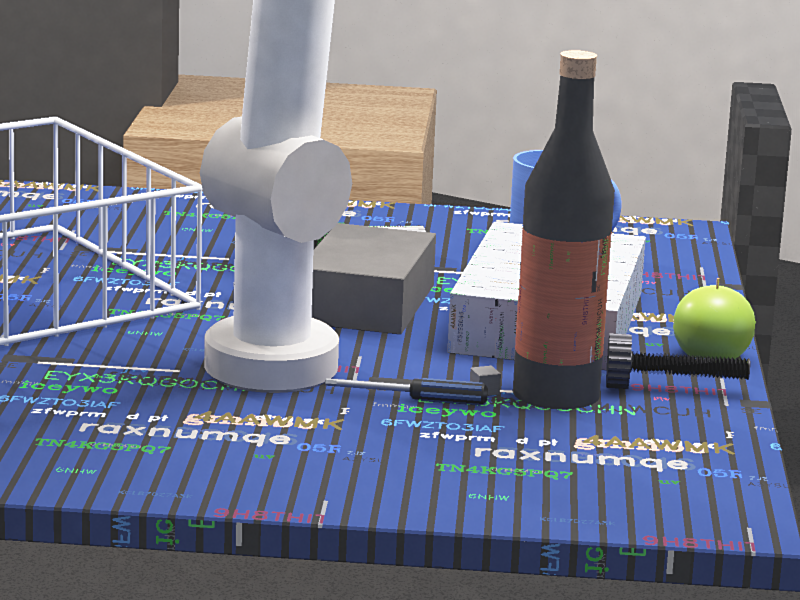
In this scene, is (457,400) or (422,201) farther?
(422,201)

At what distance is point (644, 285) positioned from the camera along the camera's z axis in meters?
2.341

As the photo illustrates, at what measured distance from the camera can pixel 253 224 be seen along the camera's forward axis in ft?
6.555

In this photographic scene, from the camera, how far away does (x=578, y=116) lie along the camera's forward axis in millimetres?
1951

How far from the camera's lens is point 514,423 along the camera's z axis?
6.483 feet

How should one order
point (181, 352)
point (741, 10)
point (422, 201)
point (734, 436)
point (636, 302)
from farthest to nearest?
point (741, 10) > point (422, 201) > point (636, 302) > point (181, 352) > point (734, 436)

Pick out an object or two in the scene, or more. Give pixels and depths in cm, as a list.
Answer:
- bolt (661, 363): 205.2 cm
- bottle (565, 254): 196.6 cm

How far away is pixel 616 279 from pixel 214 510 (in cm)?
54.5

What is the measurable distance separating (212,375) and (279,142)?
0.218 metres

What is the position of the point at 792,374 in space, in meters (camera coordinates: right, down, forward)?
(0.750, 0.142, 4.494)

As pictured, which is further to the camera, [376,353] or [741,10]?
[741,10]

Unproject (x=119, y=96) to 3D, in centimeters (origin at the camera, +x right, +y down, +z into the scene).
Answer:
(-46.1, -33.5, 386.8)

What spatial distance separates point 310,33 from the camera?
1953 millimetres

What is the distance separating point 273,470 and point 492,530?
19.6 cm

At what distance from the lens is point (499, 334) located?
83.30 inches

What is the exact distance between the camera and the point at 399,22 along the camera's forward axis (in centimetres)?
549.7

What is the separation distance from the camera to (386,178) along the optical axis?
3.698 m

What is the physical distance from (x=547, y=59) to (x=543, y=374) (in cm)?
339.2
